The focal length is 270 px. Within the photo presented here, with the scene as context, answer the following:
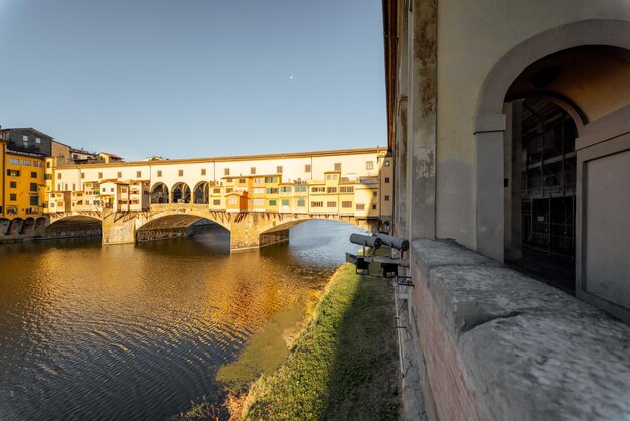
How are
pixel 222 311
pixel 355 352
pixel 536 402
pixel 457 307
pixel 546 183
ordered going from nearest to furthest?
pixel 536 402, pixel 457 307, pixel 355 352, pixel 222 311, pixel 546 183

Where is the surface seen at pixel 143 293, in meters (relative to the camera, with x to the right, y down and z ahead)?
(-12.35, 5.98, 19.36)

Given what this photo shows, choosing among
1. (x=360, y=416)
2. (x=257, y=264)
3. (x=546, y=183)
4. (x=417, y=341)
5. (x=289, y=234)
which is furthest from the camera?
(x=289, y=234)

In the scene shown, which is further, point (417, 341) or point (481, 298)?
point (417, 341)

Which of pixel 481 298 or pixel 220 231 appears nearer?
pixel 481 298

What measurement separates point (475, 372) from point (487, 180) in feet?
14.4

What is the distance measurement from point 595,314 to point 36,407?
46.2 feet

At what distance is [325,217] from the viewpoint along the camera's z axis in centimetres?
3089

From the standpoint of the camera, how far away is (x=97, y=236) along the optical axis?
4959 cm

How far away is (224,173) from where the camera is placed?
39000 millimetres

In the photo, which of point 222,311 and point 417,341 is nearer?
point 417,341

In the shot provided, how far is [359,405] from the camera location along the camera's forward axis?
7.18 metres

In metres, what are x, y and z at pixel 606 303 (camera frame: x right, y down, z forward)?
(5.29, 1.69, 4.89)

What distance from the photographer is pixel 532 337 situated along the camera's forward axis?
59.1 inches

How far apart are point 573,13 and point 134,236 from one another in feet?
161

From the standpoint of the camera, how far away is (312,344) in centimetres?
1053

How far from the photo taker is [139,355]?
11688mm

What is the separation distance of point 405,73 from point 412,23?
10.3ft

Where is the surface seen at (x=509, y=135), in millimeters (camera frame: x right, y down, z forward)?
(5168, -1990, 7137)

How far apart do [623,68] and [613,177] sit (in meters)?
1.94

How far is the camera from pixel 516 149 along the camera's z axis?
10.3 metres

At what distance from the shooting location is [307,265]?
91.9ft

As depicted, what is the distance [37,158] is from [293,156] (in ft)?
145
